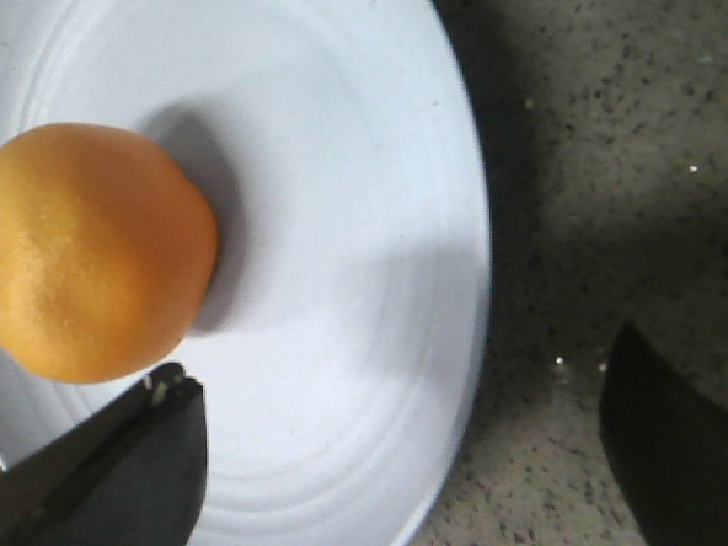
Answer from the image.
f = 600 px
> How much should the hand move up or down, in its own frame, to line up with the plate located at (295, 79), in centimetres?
up by 5.1 centimetres
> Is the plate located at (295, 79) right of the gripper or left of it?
left
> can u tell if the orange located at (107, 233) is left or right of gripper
left
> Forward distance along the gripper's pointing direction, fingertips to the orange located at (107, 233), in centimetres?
5.2 centimetres
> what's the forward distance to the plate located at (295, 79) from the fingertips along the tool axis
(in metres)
0.091 metres
